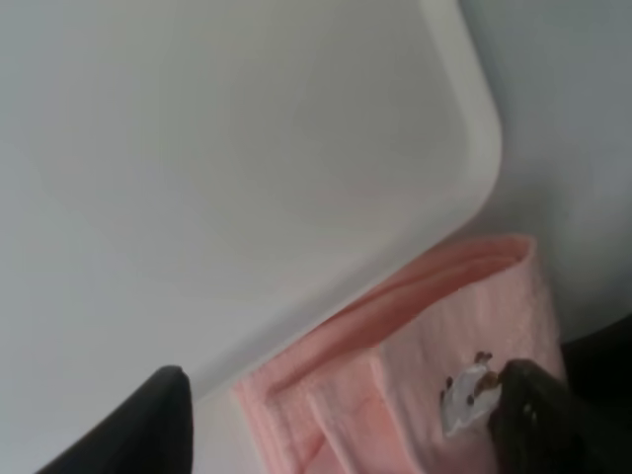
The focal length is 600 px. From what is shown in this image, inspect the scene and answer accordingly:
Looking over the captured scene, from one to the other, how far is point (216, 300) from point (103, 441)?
14.1 cm

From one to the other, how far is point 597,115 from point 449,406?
0.509ft

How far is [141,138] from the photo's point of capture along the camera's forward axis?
0.204 m

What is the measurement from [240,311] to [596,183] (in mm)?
185

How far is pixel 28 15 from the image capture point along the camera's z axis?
0.186m

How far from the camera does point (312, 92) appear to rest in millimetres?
228

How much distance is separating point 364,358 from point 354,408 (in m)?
0.023

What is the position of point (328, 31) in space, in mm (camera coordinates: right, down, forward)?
(5, -77, 228)

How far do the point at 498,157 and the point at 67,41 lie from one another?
177mm

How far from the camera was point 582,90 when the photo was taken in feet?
0.927

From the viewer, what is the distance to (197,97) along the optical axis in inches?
8.28

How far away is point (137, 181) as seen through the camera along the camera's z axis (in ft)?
0.673

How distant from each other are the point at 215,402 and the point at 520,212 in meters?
0.158

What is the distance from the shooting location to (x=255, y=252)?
8.87 inches

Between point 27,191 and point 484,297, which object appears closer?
point 27,191

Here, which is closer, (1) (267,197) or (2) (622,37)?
(1) (267,197)

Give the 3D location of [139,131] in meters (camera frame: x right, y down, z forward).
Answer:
(-0.059, -0.034, 0.204)

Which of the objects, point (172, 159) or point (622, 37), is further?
point (622, 37)

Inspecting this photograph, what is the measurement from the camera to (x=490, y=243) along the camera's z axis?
0.858 ft

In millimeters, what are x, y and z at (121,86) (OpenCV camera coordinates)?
(-64, -49, 200)

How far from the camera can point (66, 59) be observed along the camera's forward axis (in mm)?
192
